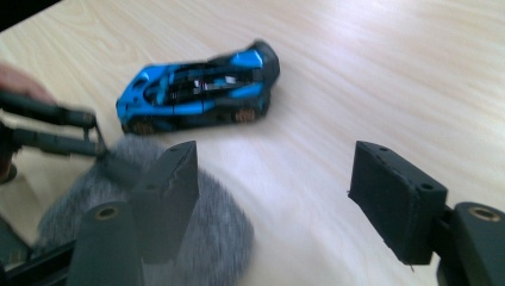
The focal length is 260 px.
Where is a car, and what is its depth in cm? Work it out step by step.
Location: (185, 95)
Edges: (116, 113), (279, 74)
Apparent span = sqrt((279 - 116)^2 + (113 - 74)^2) = 168 px
Real span: about 14.7 cm
Depth = focal length * real span / apparent span = 260 * 14.7 / 168 = 22.8 cm
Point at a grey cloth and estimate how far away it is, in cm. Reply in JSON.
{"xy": [211, 262], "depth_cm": 15.7}
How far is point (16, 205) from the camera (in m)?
0.21
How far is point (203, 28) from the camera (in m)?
0.31
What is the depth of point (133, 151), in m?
0.20
